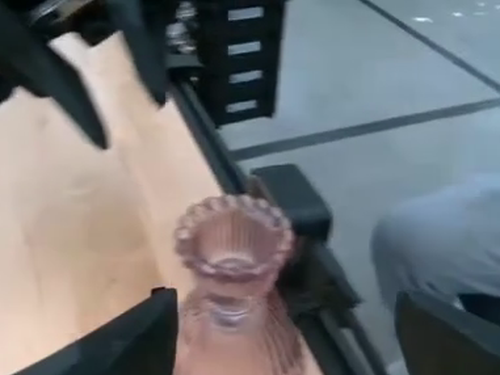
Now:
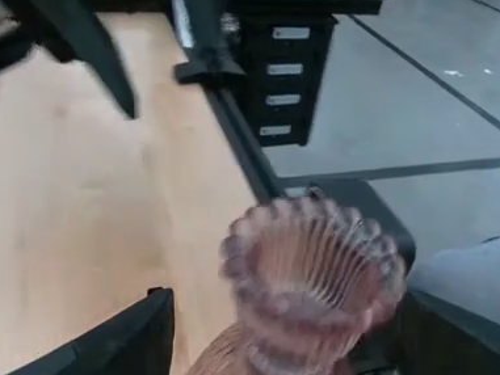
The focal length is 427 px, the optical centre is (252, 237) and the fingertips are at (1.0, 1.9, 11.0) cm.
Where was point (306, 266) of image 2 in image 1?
[236, 240]
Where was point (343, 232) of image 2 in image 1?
[257, 216]
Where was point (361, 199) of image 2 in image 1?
[289, 185]
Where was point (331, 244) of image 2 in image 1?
[251, 224]
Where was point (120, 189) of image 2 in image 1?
[103, 185]
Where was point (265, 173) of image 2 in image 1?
[224, 156]
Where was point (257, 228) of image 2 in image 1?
[198, 221]
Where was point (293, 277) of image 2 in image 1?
[227, 248]
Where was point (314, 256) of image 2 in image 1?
[240, 233]
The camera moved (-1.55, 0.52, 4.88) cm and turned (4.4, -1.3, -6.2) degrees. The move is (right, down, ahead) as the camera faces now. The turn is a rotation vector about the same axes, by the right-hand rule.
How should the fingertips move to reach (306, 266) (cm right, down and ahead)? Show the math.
Match in image 1: (236, 240)
Lens distortion: small
Corrected for the turn = (236, 240) rotated by (-4.4, 1.3, 6.2) degrees = (244, 272)
Disparity in x = 244 - 306 = -62 px
Pixels from centre = 244 - 252 = -8 px
Depth = (focal length * move right - pixels from centre * move ahead) / disparity = (427 * (-1.55) - (-8) * 4.88) / (-62) = (-661.85 - (-39.04)) / (-62) = -622.81 / (-62) = 10.0 cm
Right of the camera = (x - centre x) * depth / focal length = (306 - 252) * 10.0 / 427 = 1.3 cm
Down from the camera = (y - centre y) * depth / focal length = (266 - 237) * 10.0 / 427 = 0.7 cm
Offset = (right, down, depth) - fingertips = (1.3, 0.7, 10.0) - (1.0, 1.9, 11.0) = (0.3, -1.2, -1.0) cm
Between the fingers? maybe
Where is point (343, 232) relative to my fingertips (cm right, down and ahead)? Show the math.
Match in image 1: (257, 216)
Lens distortion: small
Corrected for the turn = (257, 216) rotated by (-4.4, 1.3, 6.2) degrees = (267, 250)
Disparity in x = 267 - 343 = -76 px
Pixels from centre = 267 - 252 = 15 px
Depth = (focal length * move right - pixels from centre * move ahead) / disparity = (427 * (-1.55) - 15 * 4.88) / (-76) = (-661.85 - 73.2) / (-76) = -735.05 / (-76) = 9.7 cm
Right of the camera = (x - centre x) * depth / focal length = (343 - 252) * 9.7 / 427 = 2.1 cm
Down from the camera = (y - centre y) * depth / focal length = (232 - 237) * 9.7 / 427 = -0.1 cm
Offset = (right, down, depth) - fingertips = (2.1, -0.1, 9.7) - (1.0, 1.9, 11.0) = (1.1, -2.0, -1.3) cm
Between the fingers? no
